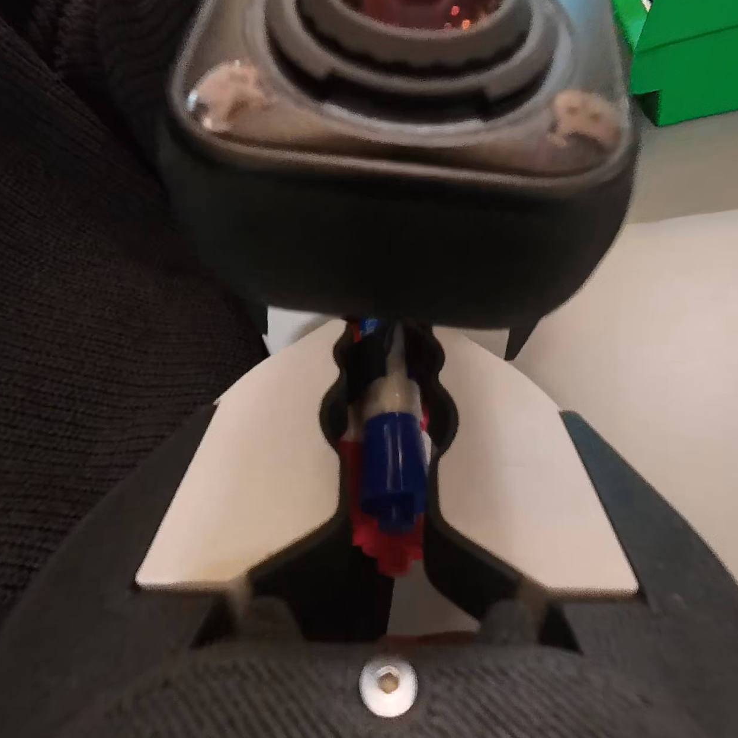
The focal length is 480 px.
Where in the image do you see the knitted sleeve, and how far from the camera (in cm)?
[7,278], 20.8 cm

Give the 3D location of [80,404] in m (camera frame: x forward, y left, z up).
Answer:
(0.205, 0.119, -0.014)

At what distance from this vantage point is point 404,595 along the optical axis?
18.2 centimetres

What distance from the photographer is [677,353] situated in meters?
0.196

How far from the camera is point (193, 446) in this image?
0.087 m

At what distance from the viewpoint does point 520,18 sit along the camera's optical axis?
44 mm

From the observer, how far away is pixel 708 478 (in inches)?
6.55

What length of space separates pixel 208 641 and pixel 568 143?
0.068 meters

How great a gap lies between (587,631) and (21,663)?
0.067 meters

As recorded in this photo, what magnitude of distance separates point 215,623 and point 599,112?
0.072 m

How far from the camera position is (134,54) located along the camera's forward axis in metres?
0.235

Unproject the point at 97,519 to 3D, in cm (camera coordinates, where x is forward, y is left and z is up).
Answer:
(7.4, 4.0, -2.2)

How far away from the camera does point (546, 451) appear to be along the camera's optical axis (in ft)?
0.280

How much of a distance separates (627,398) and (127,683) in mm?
194

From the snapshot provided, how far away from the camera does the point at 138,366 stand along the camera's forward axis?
22.4 cm
